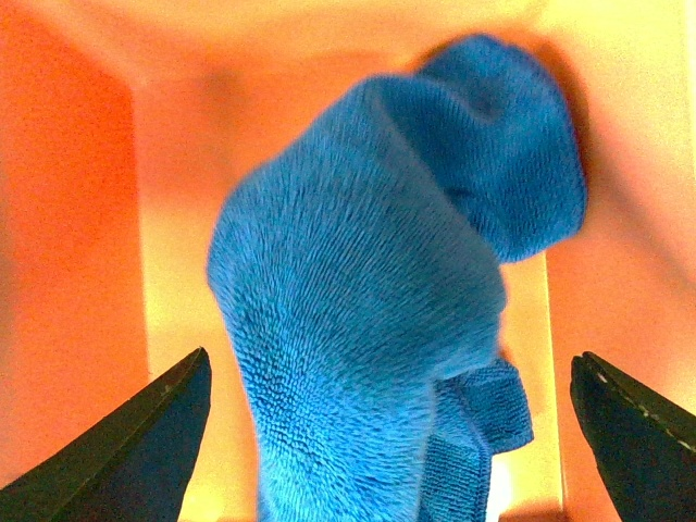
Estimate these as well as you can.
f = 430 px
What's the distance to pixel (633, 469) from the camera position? roughly 8.0 cm
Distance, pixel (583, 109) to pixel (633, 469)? roughly 14.8 cm
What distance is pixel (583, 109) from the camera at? roughly 17.7 cm
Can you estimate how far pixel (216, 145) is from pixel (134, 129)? roughly 4.4 cm
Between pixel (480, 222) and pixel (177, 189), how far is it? roughly 16.1 cm
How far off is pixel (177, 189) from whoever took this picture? roughly 23.8 cm
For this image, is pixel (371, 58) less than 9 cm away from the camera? no
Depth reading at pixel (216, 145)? roughly 23.6 cm
